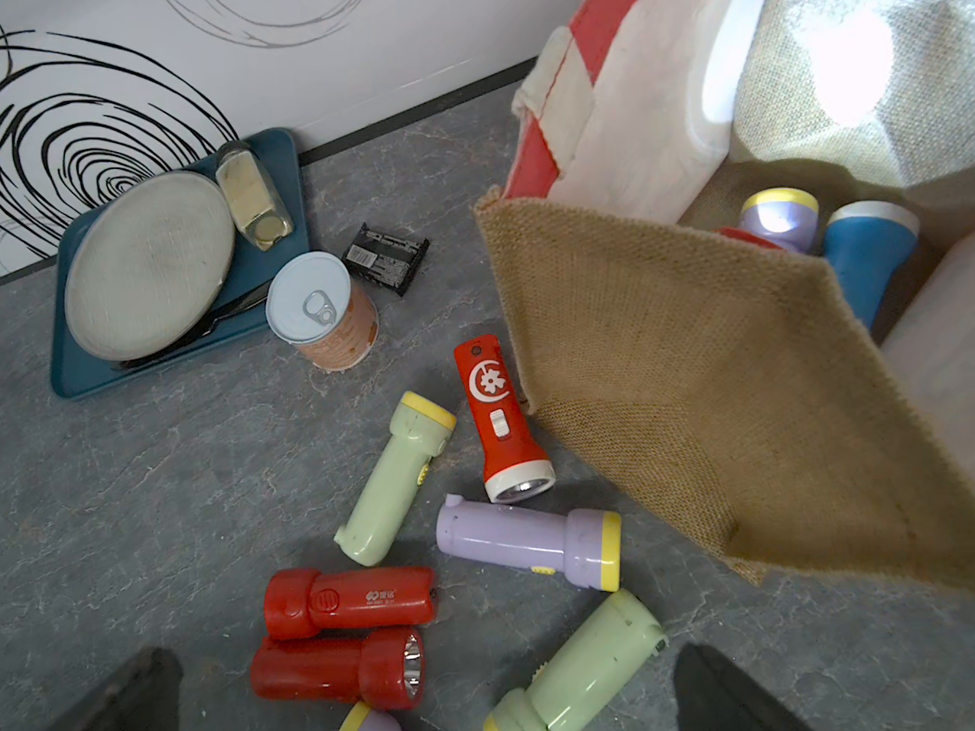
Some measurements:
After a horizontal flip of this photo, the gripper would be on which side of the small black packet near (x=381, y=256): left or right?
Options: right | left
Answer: left
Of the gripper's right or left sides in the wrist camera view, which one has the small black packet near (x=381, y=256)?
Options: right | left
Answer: left
